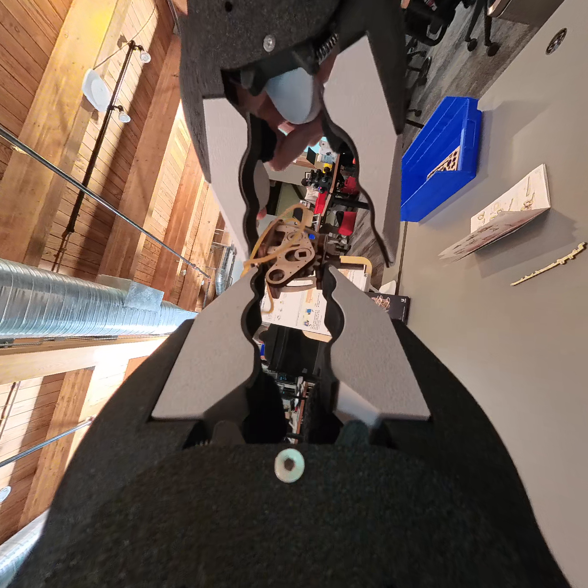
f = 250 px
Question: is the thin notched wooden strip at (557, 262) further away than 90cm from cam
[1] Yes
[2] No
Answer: 2

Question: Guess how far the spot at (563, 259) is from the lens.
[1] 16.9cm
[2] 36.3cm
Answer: 2

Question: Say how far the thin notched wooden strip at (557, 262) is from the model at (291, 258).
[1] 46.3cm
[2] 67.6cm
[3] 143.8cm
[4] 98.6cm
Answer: 1

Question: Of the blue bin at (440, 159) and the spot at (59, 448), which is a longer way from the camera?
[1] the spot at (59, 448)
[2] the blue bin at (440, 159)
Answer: 1

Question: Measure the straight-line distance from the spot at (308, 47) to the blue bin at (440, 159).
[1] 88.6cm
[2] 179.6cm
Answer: 1

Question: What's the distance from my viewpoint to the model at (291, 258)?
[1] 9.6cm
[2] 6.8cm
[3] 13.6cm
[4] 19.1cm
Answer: 3

